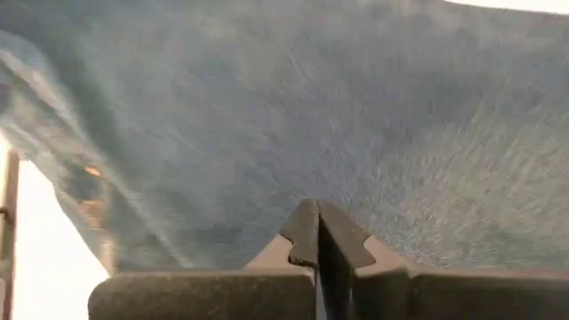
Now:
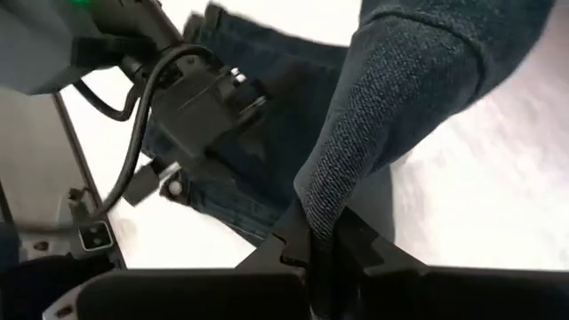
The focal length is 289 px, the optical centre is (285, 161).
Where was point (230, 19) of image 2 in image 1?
out of view
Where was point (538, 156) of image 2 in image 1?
out of view
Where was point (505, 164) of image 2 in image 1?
out of view
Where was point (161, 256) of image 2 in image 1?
out of view
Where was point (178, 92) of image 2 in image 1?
out of view
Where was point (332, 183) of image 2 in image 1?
moved
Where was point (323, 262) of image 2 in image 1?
on the gripper
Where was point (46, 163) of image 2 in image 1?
out of view
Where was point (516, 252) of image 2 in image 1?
out of view
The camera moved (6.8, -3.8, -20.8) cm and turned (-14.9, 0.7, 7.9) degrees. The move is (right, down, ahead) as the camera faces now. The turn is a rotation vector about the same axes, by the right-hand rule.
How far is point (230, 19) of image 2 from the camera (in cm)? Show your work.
Same point in image 1: out of view, so can't triangulate
Depth ≈ 39.9 cm
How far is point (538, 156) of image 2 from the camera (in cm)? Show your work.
Same point in image 1: out of view, so can't triangulate
Depth ≈ 27.0 cm
